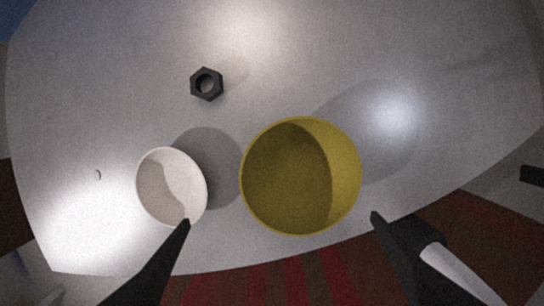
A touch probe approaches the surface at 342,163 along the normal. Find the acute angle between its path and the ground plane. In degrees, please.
approx. 28 deg

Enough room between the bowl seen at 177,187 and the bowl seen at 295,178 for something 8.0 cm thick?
no

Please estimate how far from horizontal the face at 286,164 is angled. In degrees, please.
approx. 0 deg

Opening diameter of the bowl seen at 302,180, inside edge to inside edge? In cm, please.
approx. 12.3 cm

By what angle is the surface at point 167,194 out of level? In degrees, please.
approx. 1 deg

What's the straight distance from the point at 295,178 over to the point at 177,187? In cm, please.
approx. 16.3 cm

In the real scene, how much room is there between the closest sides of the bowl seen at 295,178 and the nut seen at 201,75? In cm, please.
approx. 7.9 cm

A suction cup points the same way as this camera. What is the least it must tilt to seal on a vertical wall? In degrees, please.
approx. 83 deg

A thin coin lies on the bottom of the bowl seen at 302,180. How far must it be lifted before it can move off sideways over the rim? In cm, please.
approx. 5.7 cm

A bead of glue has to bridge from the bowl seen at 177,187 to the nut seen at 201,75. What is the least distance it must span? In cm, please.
approx. 6.8 cm

